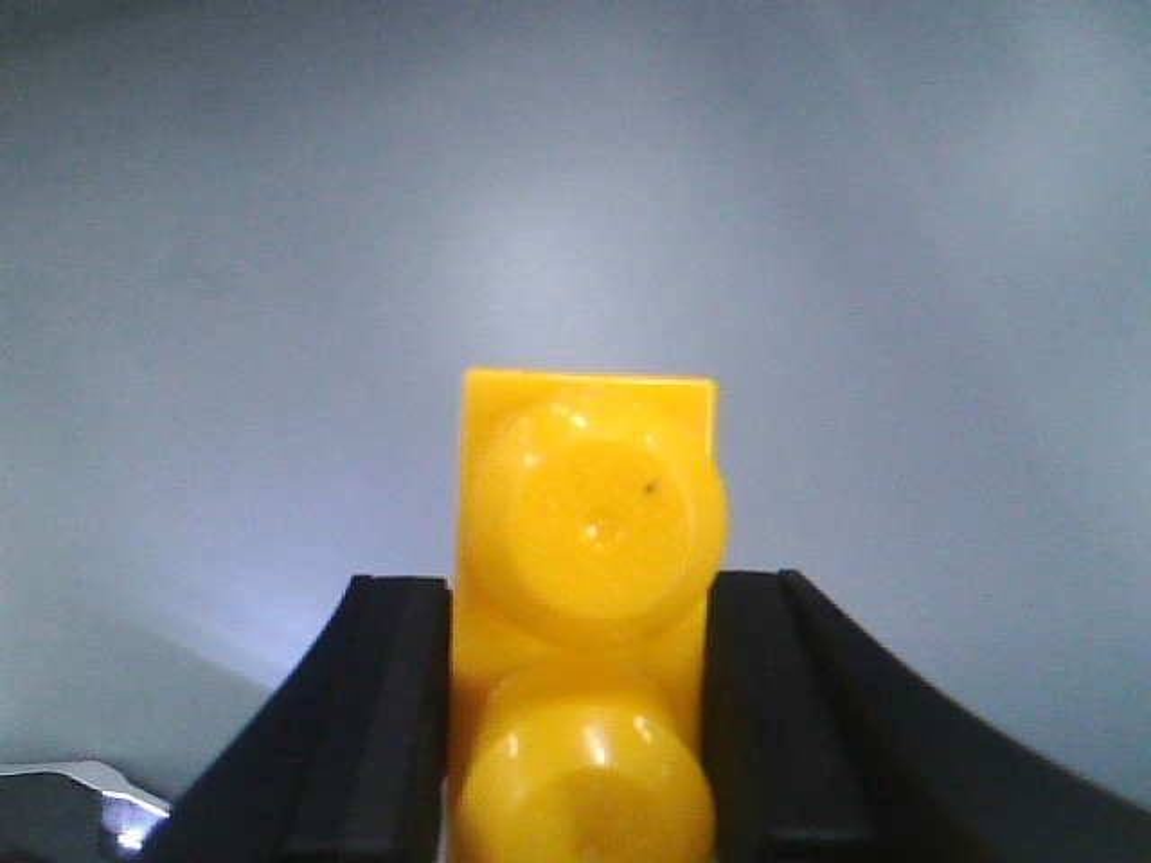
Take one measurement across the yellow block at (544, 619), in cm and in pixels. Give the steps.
True size ≈ 3.0 cm
Opposite edges: (453, 615), (701, 626)
Apparent size = √((701 - 453)² + (626 - 615)²) = 248 px
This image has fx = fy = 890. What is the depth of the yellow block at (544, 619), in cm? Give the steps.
Distance from the camera = focal length · true size / apparent size = 890 · 3.0 / 248 = 10.8 cm
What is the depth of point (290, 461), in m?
1.070
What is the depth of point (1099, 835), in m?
0.066
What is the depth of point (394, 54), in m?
1.266
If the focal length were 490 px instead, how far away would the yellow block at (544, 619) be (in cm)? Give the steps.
Distance from the camera = focal length · true size / apparent size = 490 · 3.0 / 248 = 5.9 cm
